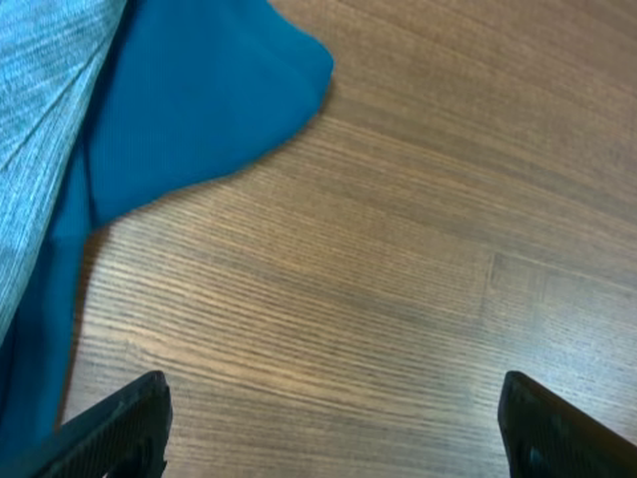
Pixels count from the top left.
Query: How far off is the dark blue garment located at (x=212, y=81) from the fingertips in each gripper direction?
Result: Left by 5.7 centimetres / up by 5.1 centimetres / forward by 13.5 centimetres.
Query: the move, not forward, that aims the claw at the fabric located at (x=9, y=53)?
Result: Left by 11.2 centimetres / up by 6.5 centimetres.
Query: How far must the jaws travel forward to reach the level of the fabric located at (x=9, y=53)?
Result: 8.8 centimetres.
